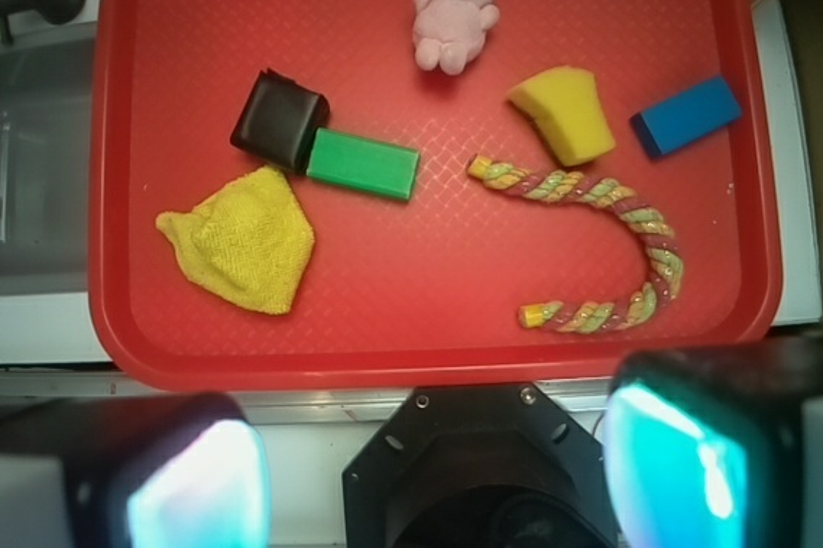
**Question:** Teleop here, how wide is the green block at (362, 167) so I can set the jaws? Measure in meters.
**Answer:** That'd be about 0.030 meters.

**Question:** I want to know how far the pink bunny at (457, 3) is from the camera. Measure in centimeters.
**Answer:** About 26.1 centimeters.

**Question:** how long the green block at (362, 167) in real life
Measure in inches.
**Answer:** Around 2.4 inches long.

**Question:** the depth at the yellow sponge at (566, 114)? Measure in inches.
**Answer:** The camera is 10.2 inches from the yellow sponge at (566, 114).

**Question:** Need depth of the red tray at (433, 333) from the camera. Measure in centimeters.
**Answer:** It's roughly 27.7 centimeters from the lens.

